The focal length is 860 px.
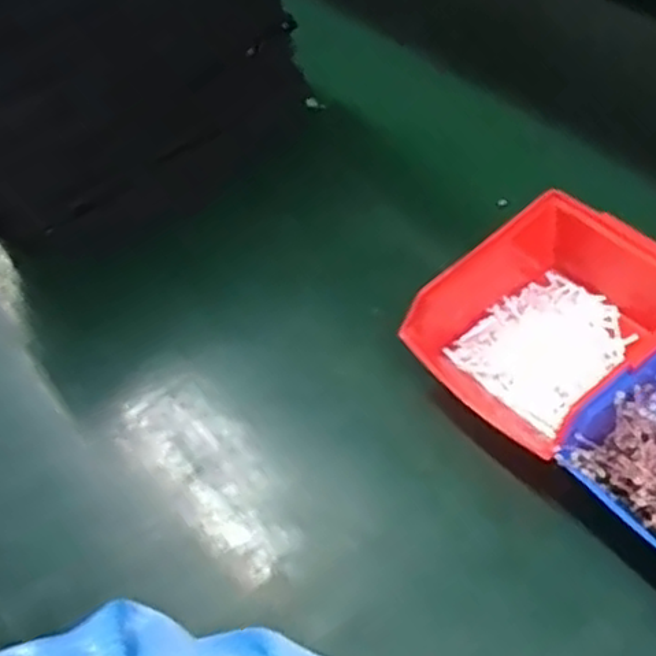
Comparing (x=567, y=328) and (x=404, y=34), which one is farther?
(x=404, y=34)

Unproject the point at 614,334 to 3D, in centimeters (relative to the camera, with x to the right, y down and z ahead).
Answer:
(17.6, 0.4, 51.3)

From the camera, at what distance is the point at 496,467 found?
0.50 m

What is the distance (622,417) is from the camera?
17.04 inches

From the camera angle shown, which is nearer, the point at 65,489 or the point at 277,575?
the point at 277,575

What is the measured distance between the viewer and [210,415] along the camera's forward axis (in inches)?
20.98

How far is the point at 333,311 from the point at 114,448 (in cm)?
15.9

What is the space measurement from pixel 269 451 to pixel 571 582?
0.617ft

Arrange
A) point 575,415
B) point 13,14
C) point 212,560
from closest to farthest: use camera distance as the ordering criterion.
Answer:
point 575,415 → point 212,560 → point 13,14

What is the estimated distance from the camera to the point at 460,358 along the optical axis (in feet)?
1.69

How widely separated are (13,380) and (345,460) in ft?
0.75

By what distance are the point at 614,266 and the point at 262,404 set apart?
9.64 inches

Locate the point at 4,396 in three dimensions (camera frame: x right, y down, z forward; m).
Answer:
(-0.204, 0.043, 0.569)

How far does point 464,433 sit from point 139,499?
0.19 metres

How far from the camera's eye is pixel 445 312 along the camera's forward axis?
0.50 meters

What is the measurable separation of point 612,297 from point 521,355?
80mm

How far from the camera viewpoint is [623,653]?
425 millimetres

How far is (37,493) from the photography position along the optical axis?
512mm

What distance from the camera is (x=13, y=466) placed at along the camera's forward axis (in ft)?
1.73

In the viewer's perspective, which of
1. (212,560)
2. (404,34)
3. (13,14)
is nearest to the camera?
(212,560)

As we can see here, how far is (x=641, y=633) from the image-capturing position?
42.9cm

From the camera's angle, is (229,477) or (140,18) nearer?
(229,477)

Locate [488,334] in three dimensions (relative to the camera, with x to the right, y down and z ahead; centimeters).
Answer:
(9.9, 0.4, 52.2)
